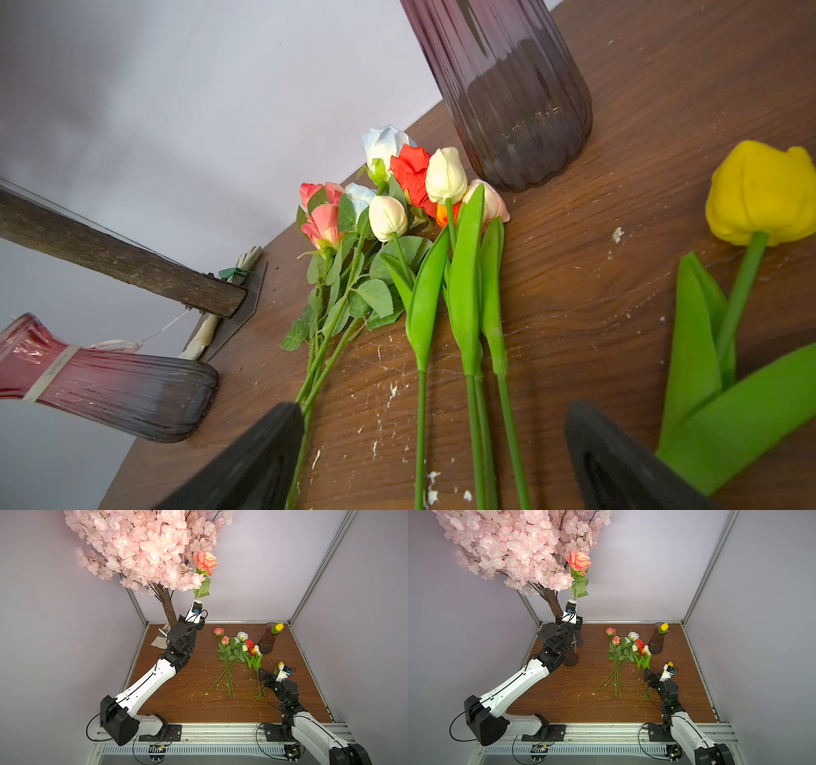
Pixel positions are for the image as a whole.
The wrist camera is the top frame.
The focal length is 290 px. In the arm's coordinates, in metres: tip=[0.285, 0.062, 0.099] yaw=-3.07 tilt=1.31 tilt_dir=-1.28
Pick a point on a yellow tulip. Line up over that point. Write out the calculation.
Yellow tulip: at (759, 194)
Where the gripper would land: (542, 469)
Offset right in the picture ≈ 0.130 m
Offset up in the picture ≈ 0.075 m
Picture right, in the arm's axes = (cos(yaw), sin(yaw)) = (cos(-3.07), sin(-3.07)) = (-0.997, -0.072)
Picture up, in the arm's axes = (-sin(yaw), cos(yaw)) = (0.072, -0.997)
Move = offset right × picture right + offset up × picture up = 0.130 × (-0.997, -0.072) + 0.075 × (0.072, -0.997) = (-0.124, -0.084) m
New position = tip + move = (0.285, 0.062) + (-0.124, -0.084) = (0.161, -0.022) m
Length of the move = √((-0.124)² + (-0.084)²) = 0.150 m
Lined up before moving (within 0.02 m)? 0.150 ≥ 0.02, so no
